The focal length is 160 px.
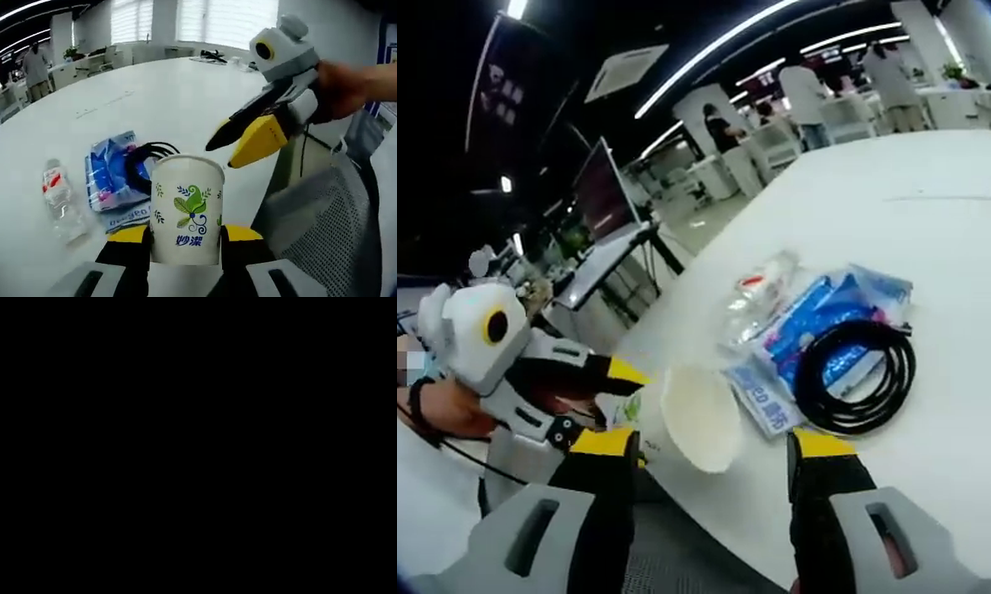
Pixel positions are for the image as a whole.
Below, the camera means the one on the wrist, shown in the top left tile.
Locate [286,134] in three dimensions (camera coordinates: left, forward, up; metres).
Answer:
(-0.072, 0.117, 0.012)

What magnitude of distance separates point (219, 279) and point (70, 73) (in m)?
3.601

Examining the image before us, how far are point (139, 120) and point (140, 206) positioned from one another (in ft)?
0.925

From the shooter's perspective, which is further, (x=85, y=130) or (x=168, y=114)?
(x=168, y=114)

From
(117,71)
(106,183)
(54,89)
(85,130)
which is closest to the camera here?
(106,183)

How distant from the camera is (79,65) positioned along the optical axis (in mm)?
2292

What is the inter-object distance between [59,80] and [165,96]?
300.2 centimetres

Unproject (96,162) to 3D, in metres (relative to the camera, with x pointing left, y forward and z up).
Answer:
(0.185, 0.252, -0.023)

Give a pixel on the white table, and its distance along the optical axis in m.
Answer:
(165,104), 0.522 m

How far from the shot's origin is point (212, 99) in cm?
59.9

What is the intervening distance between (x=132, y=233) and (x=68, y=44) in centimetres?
662.8

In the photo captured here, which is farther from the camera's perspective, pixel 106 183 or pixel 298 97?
pixel 106 183

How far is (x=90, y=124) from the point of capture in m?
0.395

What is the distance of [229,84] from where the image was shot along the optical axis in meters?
0.803

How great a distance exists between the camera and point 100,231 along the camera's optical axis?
18.3cm

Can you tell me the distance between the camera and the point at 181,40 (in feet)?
8.304

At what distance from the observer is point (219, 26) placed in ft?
6.728

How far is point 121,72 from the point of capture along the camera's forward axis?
90.0 cm
